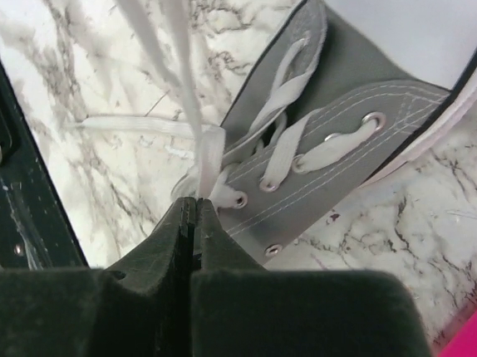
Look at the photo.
To move the shoe located at column 380, row 61 to the centre of the picture, should it be slid left or right?
left
To put the shoe located at column 380, row 61 at the image centre by turning the camera, should the camera turn left or right?
right
